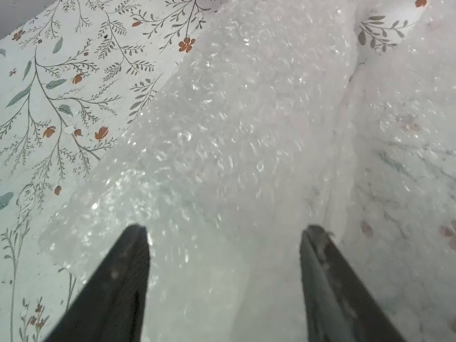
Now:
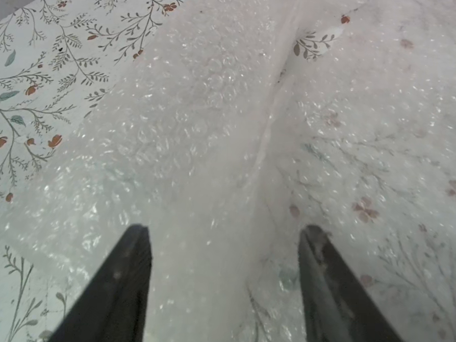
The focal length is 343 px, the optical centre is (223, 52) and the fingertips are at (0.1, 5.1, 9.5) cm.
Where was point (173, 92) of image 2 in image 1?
[235, 97]
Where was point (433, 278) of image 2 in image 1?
out of view
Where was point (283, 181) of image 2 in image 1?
[352, 194]
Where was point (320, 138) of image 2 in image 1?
[397, 146]
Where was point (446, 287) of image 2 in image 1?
out of view
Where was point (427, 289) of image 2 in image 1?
out of view
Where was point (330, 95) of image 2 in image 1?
[409, 95]
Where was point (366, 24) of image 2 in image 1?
[449, 7]
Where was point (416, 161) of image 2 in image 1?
out of view
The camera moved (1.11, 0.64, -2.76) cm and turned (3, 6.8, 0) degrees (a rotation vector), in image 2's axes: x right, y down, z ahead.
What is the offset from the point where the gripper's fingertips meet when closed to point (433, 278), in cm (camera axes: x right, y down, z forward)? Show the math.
In image 1: out of view, so can't triangulate
Estimated depth ≈ 17.8 cm
Right of the camera ≈ 11.0 cm
Down from the camera ≈ 11.0 cm
Offset = (right, down, depth) - fingertips = (11.0, 11.0, 17.8) - (0.1, 5.1, 9.5) = (10.9, 5.9, 8.3) cm
If I closed now, would that point be between the fingertips? no
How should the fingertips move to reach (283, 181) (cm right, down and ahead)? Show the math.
In image 1: (352, 194)
Lens distortion: small
With the camera's turn undone = (352, 194) rotated by (-3, -6.8, 0) degrees = (310, 210)
Shift in y = 210 - 181 = 29 px
Pixels from centre = 210 - 52 = 158 px
Depth = (focal length × move down - pixels from centre × move ahead) / shift = (343 × 0.64 - 158 × (-2.76)) / 29 = (219.52 - (-436.08)) / 29 = 655.6 / 29 = 22.6 cm
Right of the camera ≈ 4.0 cm
Down from the camera ≈ 8.0 cm
Offset = (right, down, depth) - fingertips = (4.0, 8.0, 22.6) - (0.1, 5.1, 9.5) = (3.9, 2.9, 13.1) cm
If I closed now, would that point be between the fingertips? no
